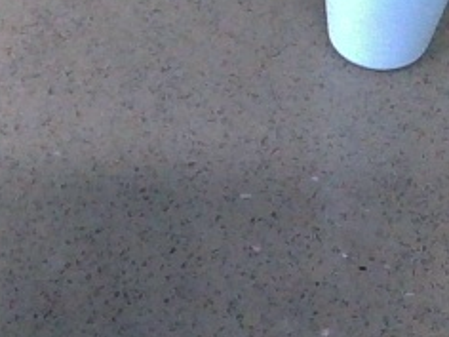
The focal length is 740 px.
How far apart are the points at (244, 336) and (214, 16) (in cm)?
20.2
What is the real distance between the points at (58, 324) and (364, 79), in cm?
20.4
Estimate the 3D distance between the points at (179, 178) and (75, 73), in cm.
9.6
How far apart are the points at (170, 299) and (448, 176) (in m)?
0.151
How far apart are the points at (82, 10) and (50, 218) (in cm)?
14.9
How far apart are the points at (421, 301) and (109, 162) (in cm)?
16.7
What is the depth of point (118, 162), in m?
0.375
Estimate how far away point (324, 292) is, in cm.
33.1
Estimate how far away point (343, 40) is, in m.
0.432
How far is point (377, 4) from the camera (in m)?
0.375
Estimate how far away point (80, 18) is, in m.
0.440
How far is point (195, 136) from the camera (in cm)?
38.6
